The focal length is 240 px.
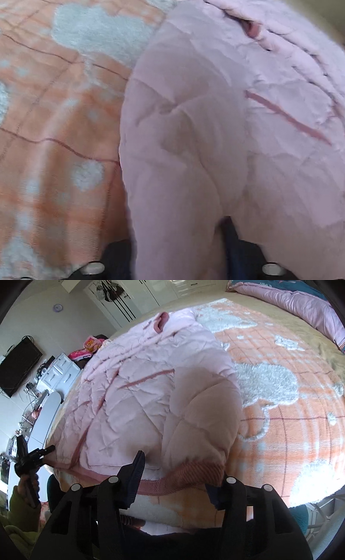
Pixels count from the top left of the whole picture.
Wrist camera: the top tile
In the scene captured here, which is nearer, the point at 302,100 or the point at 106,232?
the point at 106,232

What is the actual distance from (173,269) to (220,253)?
25mm

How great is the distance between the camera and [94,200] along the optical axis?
121 millimetres

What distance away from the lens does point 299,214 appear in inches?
6.01

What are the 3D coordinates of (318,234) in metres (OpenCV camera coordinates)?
(0.115, 0.072, 0.151)

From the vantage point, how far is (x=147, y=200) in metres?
0.10

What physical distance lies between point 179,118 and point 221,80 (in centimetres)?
7.1

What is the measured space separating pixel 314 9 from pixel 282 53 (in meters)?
2.72

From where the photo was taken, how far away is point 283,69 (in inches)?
11.69

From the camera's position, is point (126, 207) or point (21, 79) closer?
point (126, 207)

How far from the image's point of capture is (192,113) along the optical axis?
13.9 centimetres

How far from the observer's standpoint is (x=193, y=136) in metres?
0.13

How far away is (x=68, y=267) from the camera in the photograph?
0.10 meters

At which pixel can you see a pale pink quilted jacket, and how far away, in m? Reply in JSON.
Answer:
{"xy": [260, 153], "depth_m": 0.169}

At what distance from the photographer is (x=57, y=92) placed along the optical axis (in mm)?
155

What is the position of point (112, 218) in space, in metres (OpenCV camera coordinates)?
(-0.032, 0.041, 0.120)

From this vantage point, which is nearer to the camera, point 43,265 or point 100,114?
point 43,265

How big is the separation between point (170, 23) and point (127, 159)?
0.560 feet
